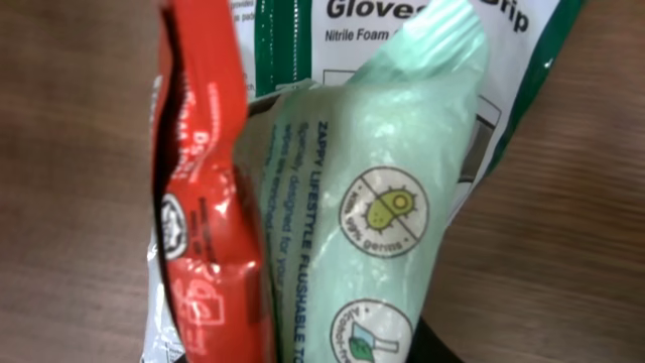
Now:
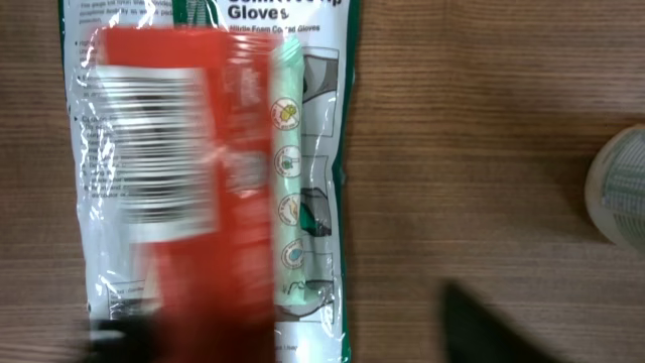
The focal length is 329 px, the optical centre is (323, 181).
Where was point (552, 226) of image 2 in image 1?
out of view
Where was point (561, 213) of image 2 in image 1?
out of view
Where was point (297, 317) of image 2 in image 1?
out of view
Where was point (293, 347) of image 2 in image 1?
out of view
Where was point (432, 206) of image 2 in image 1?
[524, 310]
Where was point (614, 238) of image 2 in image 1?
out of view
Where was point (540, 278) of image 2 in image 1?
out of view
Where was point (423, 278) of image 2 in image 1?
out of view
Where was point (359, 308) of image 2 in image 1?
out of view
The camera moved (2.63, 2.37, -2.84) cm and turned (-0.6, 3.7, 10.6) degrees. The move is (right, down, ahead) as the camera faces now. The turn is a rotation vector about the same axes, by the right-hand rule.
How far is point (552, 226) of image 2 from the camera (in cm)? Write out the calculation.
Same point in image 1: out of view, so can't triangulate
Depth ~ 16.7 cm
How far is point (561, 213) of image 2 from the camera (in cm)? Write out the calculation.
Same point in image 1: out of view, so can't triangulate
Depth ~ 16.6 cm
